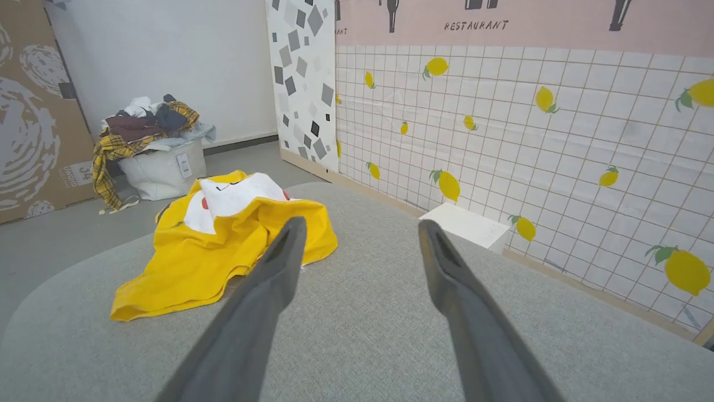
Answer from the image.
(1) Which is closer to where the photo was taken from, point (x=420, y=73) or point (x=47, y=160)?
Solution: Point (x=420, y=73)
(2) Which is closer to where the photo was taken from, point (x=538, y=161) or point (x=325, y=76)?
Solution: Point (x=538, y=161)
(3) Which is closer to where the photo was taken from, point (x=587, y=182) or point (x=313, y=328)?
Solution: Point (x=313, y=328)
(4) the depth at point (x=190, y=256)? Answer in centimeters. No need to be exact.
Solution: About 36 centimeters
